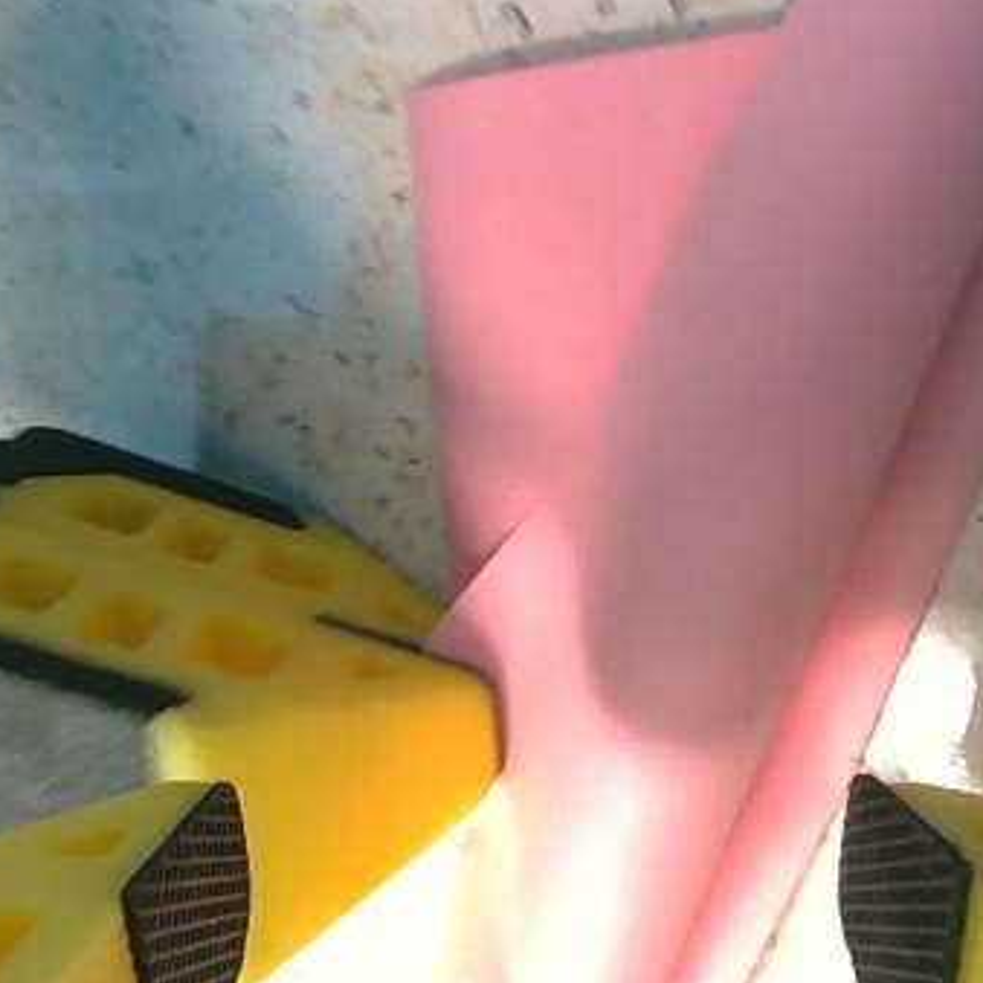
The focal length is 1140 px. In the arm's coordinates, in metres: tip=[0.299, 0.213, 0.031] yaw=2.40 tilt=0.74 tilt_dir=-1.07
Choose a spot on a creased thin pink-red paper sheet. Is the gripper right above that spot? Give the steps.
Creased thin pink-red paper sheet: pixel (746, 276)
Where the gripper would land: (683, 743)
Gap right in the image ≈ 0.005 m
Gap up in the image ≈ 0.045 m
Image right, in the arm's axes = (cos(yaw), sin(yaw)) = (cos(2.40), sin(2.40)) = (-0.737, 0.675)
Image up, in the arm's axes = (-sin(yaw), cos(yaw)) = (-0.675, -0.737)
Move = gap right × image right + gap up × image up = 0.005 × (-0.737, 0.675) + 0.045 × (-0.675, -0.737) = (-0.034, -0.030) m
New position = tip + move = (0.299, 0.213) + (-0.034, -0.030) = (0.265, 0.183) m
Distance to move = √((-0.034)² + (-0.030)²) = 0.045 m
Lined up (within 0.02 m)? 0.045 ≥ 0.02, so no
